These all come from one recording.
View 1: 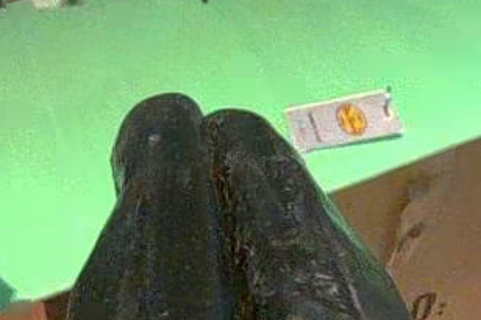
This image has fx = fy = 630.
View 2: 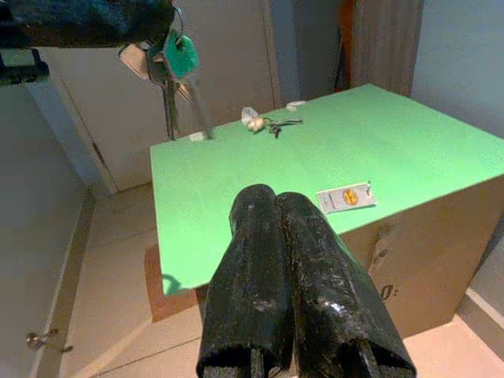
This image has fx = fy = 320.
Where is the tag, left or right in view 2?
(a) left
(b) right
b
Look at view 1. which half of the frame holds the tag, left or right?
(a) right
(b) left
a
